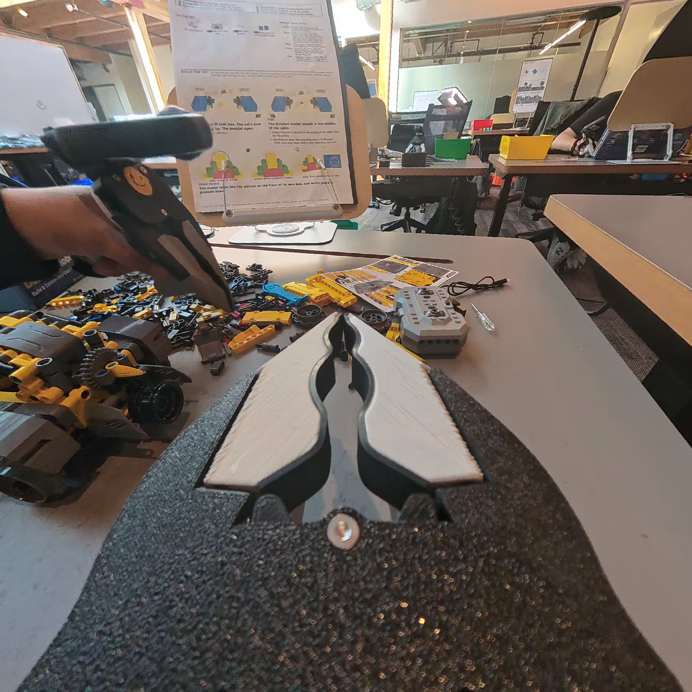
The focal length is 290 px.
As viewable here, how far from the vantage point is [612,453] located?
20.3 cm

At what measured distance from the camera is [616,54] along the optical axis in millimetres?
4316

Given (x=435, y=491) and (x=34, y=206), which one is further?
(x=34, y=206)

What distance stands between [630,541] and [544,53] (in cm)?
734.7

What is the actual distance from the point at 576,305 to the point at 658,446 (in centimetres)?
22.2

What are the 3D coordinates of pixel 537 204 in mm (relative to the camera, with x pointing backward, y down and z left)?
(-2027, -988, -1340)

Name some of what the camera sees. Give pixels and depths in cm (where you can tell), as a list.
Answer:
- grey battery box [430, 322]: 28.2 cm
- small screwdriver [483, 317]: 34.3 cm
- stand [262, 112]: 51.2 cm
- black cable [475, 284]
- vehicle [75, 374]: 18.8 cm

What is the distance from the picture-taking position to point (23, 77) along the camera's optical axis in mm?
2181

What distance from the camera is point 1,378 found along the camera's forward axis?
196 mm

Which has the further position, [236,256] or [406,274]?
[236,256]

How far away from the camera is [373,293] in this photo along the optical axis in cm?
40.2

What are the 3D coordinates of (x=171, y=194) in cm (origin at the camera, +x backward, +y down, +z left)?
(-29.7, -15.4, 17.9)

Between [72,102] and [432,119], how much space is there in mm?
3076

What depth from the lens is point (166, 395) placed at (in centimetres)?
21.6

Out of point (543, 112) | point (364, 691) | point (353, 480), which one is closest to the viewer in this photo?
point (364, 691)

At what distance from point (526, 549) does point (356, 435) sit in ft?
0.565

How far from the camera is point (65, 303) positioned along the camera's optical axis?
1.321ft

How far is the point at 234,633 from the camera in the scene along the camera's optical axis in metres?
0.040
